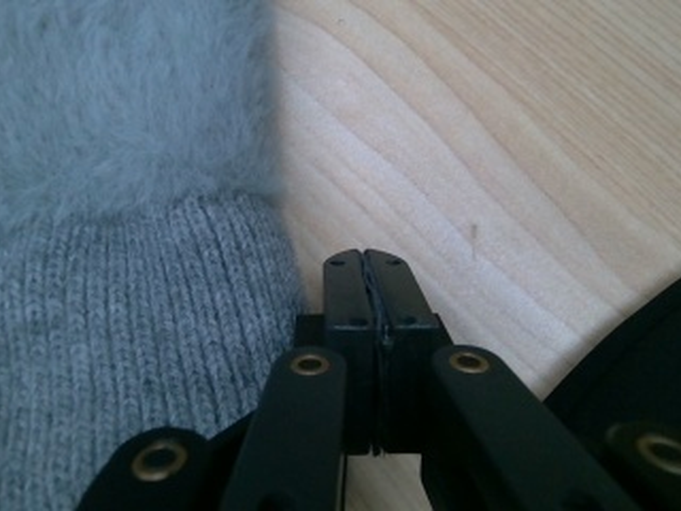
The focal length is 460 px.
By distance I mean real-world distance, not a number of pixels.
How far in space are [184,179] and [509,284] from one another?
86mm

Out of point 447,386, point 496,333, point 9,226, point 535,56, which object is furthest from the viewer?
point 535,56

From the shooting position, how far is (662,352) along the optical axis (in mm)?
115

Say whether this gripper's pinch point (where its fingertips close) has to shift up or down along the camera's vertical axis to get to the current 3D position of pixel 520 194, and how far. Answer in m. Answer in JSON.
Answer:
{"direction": "up", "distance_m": 0.025}

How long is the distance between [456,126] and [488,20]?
0.130 feet

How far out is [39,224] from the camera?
9.8 cm

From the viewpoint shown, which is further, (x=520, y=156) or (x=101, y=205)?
(x=520, y=156)

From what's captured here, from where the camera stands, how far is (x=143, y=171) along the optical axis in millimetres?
106

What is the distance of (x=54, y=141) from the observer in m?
0.109

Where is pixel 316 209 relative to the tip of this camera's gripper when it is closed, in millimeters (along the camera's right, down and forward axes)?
(-11, -21, 13)

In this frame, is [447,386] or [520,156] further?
[520,156]

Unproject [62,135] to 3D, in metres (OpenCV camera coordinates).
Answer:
(-0.068, -0.029, 0.110)

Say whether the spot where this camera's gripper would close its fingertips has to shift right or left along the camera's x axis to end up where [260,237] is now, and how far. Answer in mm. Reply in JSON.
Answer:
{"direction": "left", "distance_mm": 22}

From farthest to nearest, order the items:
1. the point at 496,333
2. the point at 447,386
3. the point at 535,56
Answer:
the point at 535,56 > the point at 496,333 > the point at 447,386

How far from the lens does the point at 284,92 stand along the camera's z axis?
0.132 metres

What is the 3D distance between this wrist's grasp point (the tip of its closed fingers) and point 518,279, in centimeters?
4.3

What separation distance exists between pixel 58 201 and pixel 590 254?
133 millimetres

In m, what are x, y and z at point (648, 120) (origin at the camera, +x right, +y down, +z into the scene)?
(0.089, -0.039, 0.137)

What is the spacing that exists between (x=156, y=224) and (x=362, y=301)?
4.9 cm

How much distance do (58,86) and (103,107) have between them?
0.045ft

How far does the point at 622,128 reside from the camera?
136mm

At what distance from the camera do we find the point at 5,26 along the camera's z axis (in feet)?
0.384

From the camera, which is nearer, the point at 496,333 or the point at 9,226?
the point at 9,226

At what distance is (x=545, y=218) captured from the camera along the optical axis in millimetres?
128

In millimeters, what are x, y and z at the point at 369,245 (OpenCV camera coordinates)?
(7, -3, 123)

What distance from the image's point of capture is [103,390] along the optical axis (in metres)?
0.084

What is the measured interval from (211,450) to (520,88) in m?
0.130
